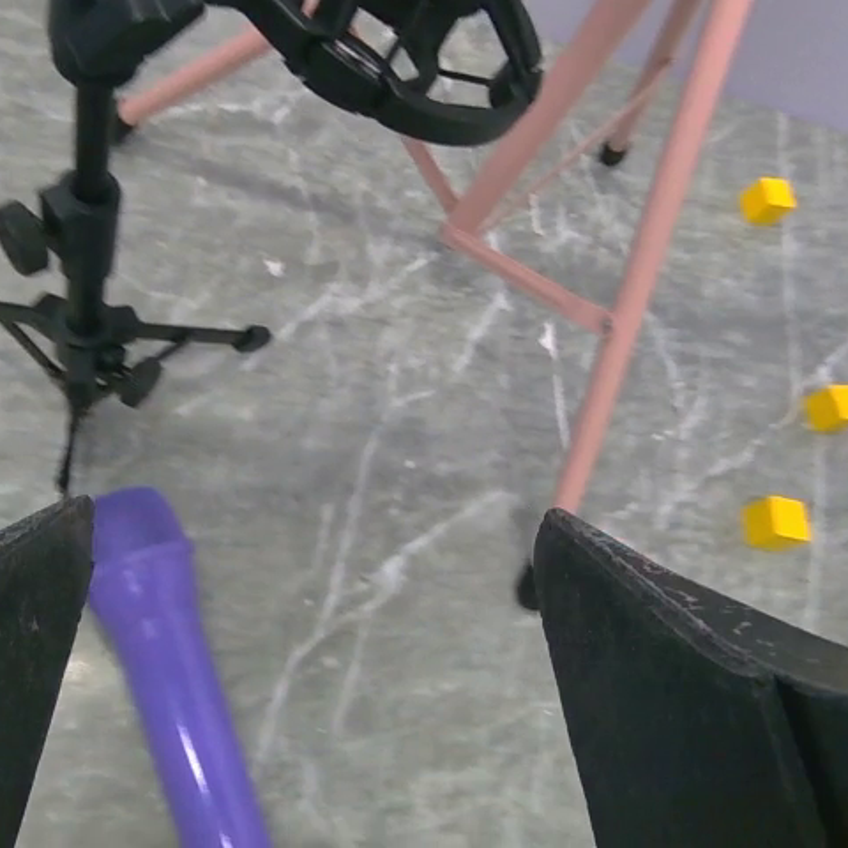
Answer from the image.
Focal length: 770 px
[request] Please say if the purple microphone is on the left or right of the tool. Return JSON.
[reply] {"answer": "left"}
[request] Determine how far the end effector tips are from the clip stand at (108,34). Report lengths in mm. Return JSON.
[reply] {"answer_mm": 110}
